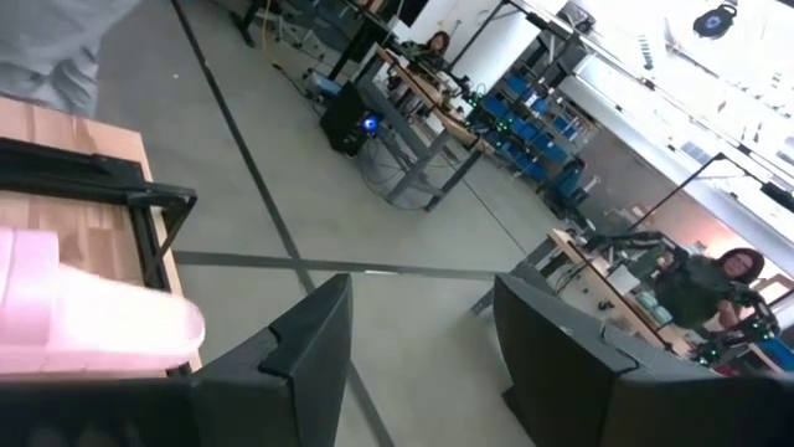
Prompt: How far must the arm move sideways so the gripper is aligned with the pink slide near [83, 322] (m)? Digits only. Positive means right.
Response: -0.229

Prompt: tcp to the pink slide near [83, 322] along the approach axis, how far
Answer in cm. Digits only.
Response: 14.4

